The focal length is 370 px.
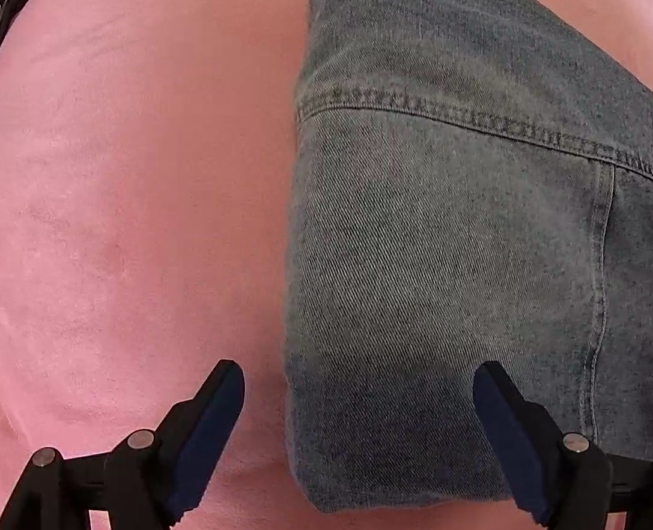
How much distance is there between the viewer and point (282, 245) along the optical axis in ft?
0.761

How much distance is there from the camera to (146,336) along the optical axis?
22.3 cm

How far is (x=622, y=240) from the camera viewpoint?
209mm

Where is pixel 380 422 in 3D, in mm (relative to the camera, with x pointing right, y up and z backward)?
(26, -79, -172)

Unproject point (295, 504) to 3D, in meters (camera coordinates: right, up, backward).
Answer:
(-0.024, -0.163, -0.215)

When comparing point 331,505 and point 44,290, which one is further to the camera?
point 44,290

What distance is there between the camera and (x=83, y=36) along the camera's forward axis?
0.273 metres

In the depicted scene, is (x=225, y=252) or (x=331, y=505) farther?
(x=225, y=252)

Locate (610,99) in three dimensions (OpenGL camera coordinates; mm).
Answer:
(228, 139, -214)

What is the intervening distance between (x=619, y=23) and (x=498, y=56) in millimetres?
238

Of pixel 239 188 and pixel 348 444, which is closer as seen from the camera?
pixel 348 444

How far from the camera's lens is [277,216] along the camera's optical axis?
23.5 centimetres

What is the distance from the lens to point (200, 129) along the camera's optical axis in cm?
23.9

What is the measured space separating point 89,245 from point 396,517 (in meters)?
0.292

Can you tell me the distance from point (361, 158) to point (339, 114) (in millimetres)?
31

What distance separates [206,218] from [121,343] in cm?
10.4

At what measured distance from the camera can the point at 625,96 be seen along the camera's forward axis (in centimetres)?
21.5

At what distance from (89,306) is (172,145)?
128 millimetres

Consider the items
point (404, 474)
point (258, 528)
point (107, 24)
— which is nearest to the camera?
point (404, 474)

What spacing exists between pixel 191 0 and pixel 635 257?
17.42 inches

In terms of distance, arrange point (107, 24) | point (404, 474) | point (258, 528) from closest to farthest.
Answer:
point (404, 474), point (258, 528), point (107, 24)

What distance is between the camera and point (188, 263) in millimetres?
229

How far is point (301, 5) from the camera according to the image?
256 mm
